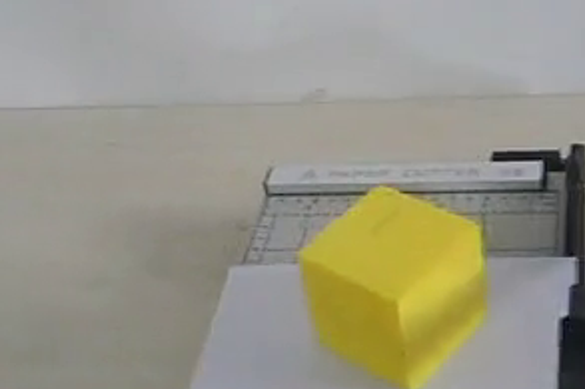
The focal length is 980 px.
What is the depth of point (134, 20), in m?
0.719
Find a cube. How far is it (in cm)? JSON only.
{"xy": [394, 284], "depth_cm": 42.3}
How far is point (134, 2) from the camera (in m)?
0.708
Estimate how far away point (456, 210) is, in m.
0.550
